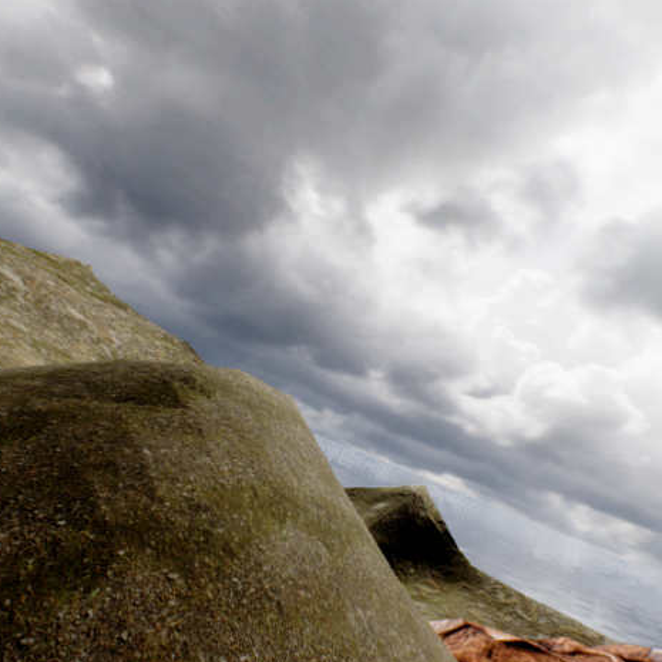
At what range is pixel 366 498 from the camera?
29.7 m

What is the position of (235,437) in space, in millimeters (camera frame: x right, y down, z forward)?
(-1846, 2119, 8644)

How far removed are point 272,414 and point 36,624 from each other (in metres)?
6.66

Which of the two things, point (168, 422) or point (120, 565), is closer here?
point (120, 565)

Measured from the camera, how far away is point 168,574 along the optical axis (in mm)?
5510

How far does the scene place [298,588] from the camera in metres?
6.57

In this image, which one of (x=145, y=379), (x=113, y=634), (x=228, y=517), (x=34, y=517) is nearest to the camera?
(x=113, y=634)

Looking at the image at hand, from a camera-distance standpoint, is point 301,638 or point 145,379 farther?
point 145,379

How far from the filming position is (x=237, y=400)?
10.2m

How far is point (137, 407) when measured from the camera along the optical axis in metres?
8.41

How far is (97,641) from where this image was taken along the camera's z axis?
14.9 ft

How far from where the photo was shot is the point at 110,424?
7.57m

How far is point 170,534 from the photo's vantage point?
19.7ft

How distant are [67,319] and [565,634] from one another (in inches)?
1415

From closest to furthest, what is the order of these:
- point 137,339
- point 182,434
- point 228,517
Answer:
1. point 228,517
2. point 182,434
3. point 137,339

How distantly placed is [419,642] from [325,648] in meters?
3.38

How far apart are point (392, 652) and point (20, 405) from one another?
25.3ft

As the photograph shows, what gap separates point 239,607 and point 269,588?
0.60 meters

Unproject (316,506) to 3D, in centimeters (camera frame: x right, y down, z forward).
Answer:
(-29, 355, 881)

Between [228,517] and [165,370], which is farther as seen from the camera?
[165,370]

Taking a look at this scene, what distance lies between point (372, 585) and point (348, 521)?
1.64m

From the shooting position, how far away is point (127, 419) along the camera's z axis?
783cm

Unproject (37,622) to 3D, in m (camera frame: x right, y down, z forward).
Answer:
(-3.05, 3.06, 4.47)
